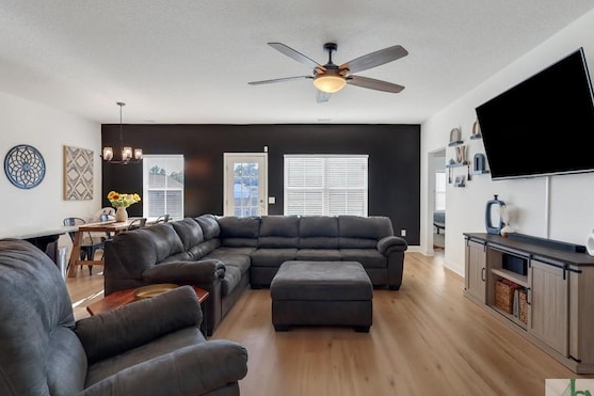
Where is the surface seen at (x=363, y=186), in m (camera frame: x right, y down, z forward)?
(1.44, -0.26, 6.80)

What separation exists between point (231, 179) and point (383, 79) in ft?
13.3

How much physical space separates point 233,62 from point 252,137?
3314 millimetres

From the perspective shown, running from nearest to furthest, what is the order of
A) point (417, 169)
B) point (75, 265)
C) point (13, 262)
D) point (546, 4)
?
point (13, 262)
point (546, 4)
point (75, 265)
point (417, 169)

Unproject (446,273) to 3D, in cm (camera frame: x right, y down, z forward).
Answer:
(236, 119, 490)

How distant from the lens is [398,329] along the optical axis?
2941 millimetres

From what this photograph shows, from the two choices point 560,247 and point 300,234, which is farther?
point 300,234

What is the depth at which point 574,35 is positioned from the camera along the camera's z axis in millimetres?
2632

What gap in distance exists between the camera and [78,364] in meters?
1.41

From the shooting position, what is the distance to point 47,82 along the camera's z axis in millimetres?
4421

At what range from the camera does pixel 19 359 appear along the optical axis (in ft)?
3.33

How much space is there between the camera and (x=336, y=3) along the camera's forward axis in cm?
243

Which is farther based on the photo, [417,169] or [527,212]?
[417,169]

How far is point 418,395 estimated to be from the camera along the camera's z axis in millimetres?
1975

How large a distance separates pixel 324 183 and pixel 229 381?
5721mm

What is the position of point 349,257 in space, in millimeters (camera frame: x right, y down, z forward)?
(725, 817, 4328)

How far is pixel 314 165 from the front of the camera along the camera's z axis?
6832mm

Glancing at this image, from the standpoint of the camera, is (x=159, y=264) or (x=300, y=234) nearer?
(x=159, y=264)

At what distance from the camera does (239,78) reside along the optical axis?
4.08 metres

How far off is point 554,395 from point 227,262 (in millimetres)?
3187

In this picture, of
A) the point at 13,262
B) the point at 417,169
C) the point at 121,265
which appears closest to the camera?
the point at 13,262

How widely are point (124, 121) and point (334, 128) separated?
14.3ft

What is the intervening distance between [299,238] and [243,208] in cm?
241
